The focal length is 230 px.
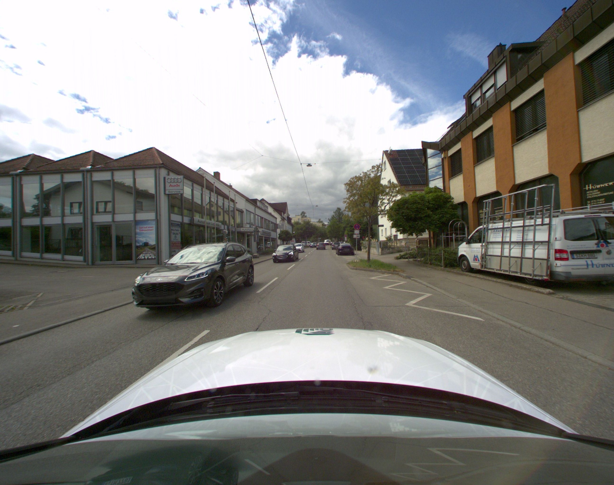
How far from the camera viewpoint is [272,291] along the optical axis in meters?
7.13

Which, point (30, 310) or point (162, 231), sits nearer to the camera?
point (30, 310)

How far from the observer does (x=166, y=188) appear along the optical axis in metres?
15.2

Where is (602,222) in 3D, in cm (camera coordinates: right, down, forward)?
(737, -46, 583)

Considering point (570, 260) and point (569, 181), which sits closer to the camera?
point (570, 260)

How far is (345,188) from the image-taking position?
14.4m

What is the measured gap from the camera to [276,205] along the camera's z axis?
2562 inches

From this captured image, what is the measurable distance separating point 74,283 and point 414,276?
1342 cm

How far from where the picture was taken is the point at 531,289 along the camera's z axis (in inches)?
235

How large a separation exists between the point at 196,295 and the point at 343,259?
1546 cm

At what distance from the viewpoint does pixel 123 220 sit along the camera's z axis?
1519 centimetres

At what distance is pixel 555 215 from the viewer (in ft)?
23.7

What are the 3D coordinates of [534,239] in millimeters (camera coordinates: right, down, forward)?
(6132, -53, 6295)

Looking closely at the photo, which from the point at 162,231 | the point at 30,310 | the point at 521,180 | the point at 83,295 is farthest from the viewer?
the point at 162,231

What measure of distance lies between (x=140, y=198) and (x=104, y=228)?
812cm

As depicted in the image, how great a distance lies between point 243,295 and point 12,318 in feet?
15.7

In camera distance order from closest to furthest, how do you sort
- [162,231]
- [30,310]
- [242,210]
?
[30,310] < [162,231] < [242,210]

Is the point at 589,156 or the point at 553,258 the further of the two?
the point at 589,156

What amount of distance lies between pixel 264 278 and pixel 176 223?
10.5 m

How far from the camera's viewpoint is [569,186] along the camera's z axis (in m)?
7.60

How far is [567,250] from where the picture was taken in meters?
5.63

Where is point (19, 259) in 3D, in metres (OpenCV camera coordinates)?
(-19.42, 1.19, 15.29)

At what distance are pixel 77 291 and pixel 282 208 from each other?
57.3m
